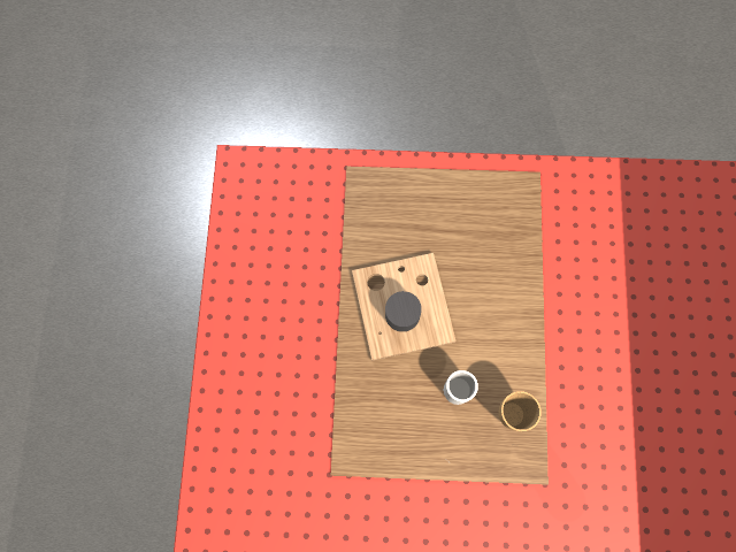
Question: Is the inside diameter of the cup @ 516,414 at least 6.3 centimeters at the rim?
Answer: No

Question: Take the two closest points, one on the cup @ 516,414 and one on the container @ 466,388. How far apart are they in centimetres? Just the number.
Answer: 3.2

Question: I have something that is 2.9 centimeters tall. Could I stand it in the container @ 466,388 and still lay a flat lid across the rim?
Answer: Yes

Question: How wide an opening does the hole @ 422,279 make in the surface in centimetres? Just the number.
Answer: 1.6

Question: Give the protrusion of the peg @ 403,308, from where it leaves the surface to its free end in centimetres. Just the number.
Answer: 3.6

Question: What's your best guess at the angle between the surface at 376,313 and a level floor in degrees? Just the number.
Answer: 0

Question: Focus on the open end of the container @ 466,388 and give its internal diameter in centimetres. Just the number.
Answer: 3.2

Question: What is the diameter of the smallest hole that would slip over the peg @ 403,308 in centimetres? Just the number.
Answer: 4.5

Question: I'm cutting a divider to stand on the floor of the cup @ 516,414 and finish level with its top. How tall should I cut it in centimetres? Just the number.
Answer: 6.0

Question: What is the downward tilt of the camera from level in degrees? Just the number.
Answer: 75

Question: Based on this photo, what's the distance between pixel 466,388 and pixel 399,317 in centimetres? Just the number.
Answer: 12.4

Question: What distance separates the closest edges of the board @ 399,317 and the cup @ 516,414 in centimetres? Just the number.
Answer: 9.5

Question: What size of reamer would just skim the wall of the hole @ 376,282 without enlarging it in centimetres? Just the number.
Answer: 2.4

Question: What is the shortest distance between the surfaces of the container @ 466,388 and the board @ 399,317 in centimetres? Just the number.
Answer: 4.3

